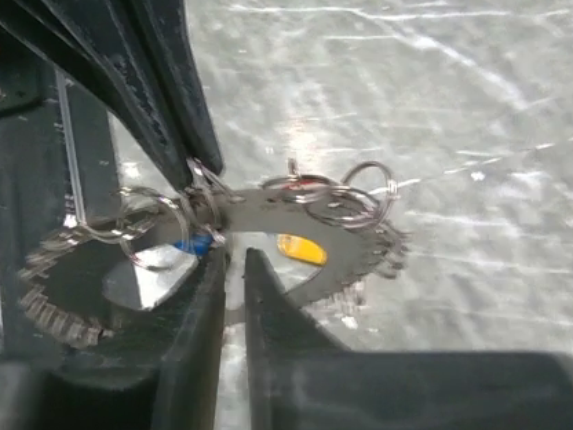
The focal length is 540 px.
Would cropping away the left half of this picture keep the blue tag @ column 200, row 244 in view?
[A] yes
[B] no
[B] no
If this photo were printed on thin paper and viewed through the back against a light, would the yellow tag @ column 298, row 251 appear to the right or left of the blue tag @ column 200, row 244?
[A] left
[B] right
[A] left
For which would a laser rangefinder at the camera measure a longer light flight time: the blue tag @ column 200, row 244 or the yellow tag @ column 298, row 251?
[A] the yellow tag
[B] the blue tag
[A] the yellow tag
